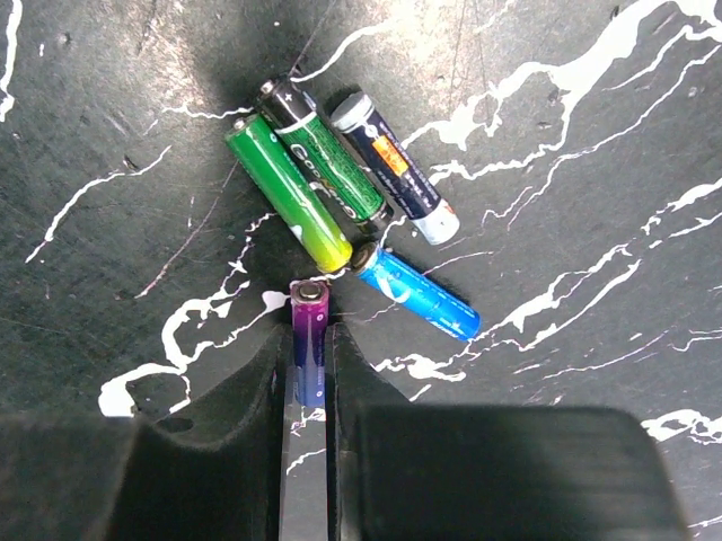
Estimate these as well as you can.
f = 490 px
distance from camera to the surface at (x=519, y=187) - 13.1 cm
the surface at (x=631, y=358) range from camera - 17.2 cm
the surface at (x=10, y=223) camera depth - 12.1 cm
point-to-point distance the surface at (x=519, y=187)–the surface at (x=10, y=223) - 13.3 cm
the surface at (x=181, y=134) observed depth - 11.4 cm
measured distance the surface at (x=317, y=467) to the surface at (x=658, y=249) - 14.0 cm
